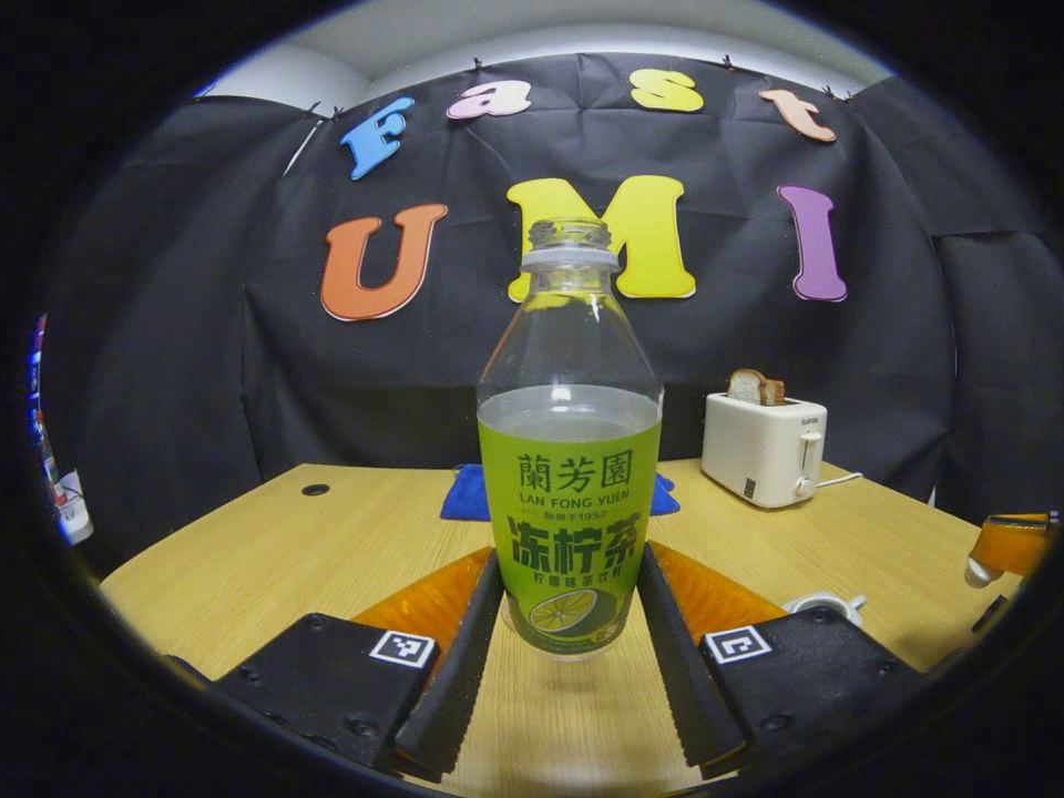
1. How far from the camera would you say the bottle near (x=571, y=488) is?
Approximately 3.6 in.
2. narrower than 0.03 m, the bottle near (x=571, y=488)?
No.
